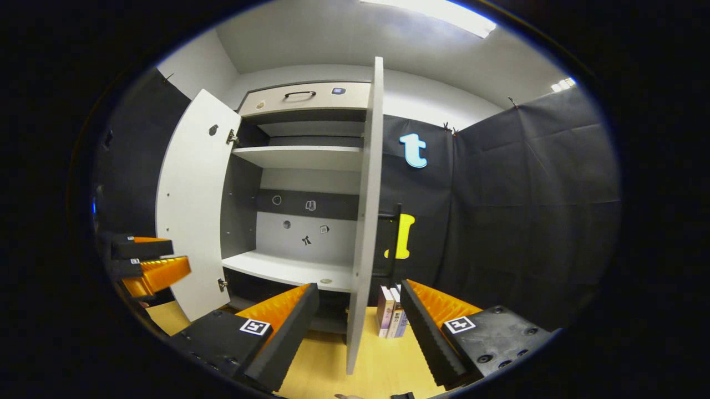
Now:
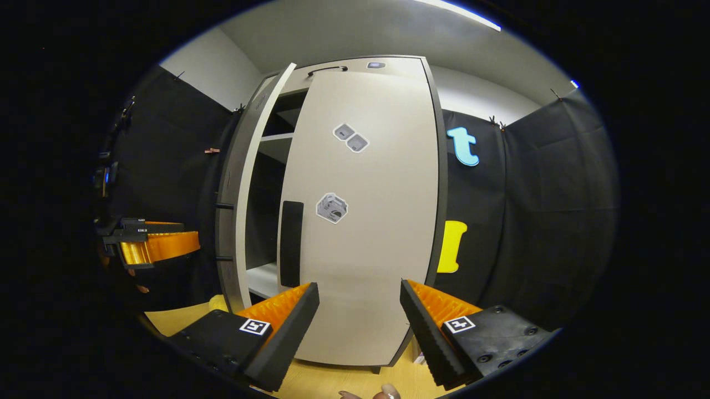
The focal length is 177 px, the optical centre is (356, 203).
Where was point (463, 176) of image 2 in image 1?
[411, 176]
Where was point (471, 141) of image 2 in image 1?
[421, 145]
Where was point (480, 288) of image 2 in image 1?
[433, 273]
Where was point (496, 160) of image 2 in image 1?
[444, 162]
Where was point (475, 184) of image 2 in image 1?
[422, 183]
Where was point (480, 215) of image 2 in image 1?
[426, 209]
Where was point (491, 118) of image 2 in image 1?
[445, 125]
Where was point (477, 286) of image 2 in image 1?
[429, 271]
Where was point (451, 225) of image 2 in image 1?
[402, 218]
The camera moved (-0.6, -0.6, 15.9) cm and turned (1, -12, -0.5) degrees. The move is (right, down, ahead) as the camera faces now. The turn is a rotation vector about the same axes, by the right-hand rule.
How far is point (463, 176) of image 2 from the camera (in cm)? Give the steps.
Match in image 1: (411, 176)
Lens distortion: too large to triangulate
Depth ~ 80.0 cm
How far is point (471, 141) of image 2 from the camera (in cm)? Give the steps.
Match in image 1: (421, 145)
Lens distortion: too large to triangulate
Depth ~ 80.2 cm
